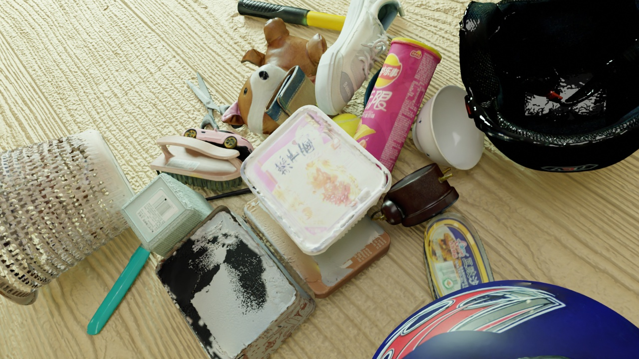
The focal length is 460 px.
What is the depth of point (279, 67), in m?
0.668
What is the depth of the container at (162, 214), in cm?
63.5
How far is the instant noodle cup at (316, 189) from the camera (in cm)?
57.9
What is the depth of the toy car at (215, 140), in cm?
73.1
